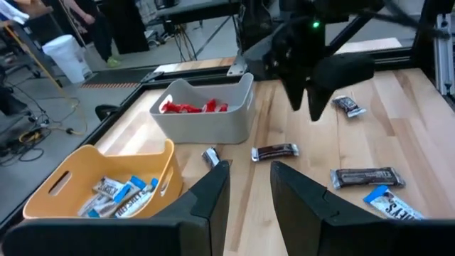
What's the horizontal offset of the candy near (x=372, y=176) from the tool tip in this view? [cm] Roughly 18.6 cm to the right for the candy near (x=372, y=176).
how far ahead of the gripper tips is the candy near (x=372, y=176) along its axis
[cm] 17.9 cm ahead.
